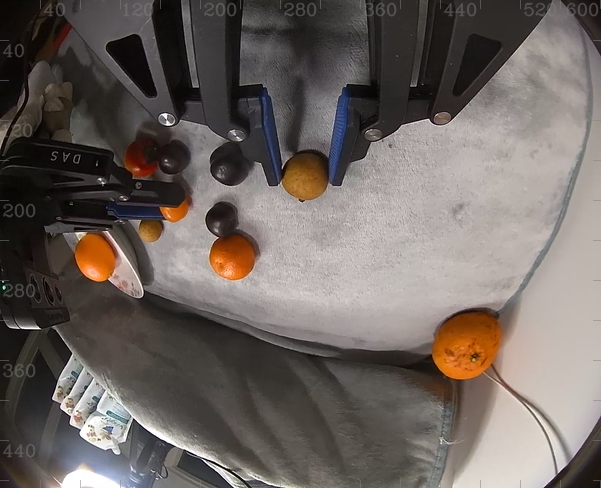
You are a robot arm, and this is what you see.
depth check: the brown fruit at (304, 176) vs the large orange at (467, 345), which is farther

The large orange

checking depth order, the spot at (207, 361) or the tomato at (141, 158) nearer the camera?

The tomato at (141, 158)

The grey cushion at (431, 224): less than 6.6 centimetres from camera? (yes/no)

No

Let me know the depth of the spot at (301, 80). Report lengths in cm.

~9.7 centimetres

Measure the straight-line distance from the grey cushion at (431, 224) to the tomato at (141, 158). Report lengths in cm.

~20.6 centimetres

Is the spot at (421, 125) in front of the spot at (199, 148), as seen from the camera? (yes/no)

Yes

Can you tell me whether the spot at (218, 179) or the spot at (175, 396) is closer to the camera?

The spot at (218, 179)

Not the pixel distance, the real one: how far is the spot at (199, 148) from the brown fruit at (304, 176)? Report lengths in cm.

~8.1 centimetres

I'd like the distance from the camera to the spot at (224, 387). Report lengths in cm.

~21.2 centimetres

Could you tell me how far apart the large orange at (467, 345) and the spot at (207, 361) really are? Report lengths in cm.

~28.3 centimetres

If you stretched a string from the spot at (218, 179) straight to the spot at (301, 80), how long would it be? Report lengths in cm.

~7.5 centimetres

